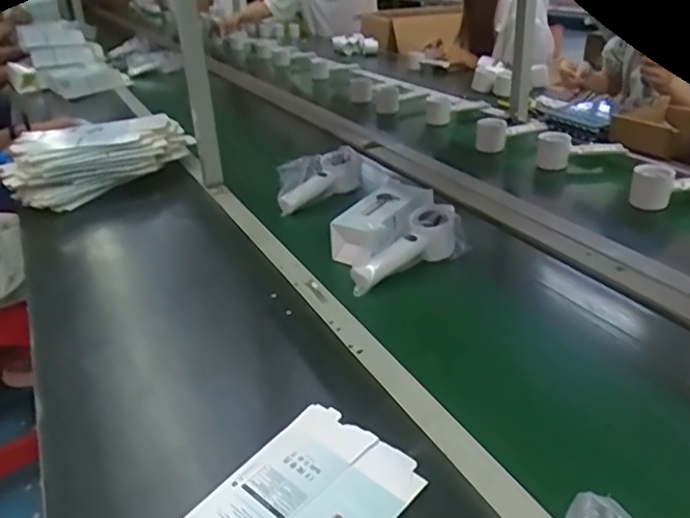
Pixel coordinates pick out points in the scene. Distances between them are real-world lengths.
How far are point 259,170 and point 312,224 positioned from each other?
0.156m

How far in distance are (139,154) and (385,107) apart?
634mm

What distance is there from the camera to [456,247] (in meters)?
0.760

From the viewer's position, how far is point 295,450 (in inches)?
19.47

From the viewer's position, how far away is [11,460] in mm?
1246

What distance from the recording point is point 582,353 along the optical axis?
652 millimetres

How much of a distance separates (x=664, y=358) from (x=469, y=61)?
1.343 metres

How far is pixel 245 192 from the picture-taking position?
3.194 ft

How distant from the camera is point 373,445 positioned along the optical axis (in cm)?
49.4

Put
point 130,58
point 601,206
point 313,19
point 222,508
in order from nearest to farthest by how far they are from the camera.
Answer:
point 222,508 < point 601,206 < point 130,58 < point 313,19

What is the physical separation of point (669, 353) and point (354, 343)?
1.095 feet

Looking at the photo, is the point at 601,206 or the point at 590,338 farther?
the point at 601,206

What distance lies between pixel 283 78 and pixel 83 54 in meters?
0.615

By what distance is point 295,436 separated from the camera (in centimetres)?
51.0

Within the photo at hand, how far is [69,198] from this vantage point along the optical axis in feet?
3.184

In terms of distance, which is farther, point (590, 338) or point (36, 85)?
point (36, 85)

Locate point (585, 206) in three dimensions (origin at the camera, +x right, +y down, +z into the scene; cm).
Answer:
(66.3, -14.4, 161.7)

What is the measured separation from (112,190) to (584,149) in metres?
0.818

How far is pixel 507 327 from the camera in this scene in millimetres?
688

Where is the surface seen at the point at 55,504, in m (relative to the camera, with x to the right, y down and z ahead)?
(-0.246, 0.208, 0.499)

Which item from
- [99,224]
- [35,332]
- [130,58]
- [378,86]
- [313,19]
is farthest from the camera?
[313,19]

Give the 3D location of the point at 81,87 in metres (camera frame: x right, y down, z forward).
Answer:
(-0.662, -0.431, 1.477)

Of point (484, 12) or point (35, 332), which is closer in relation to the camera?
point (35, 332)
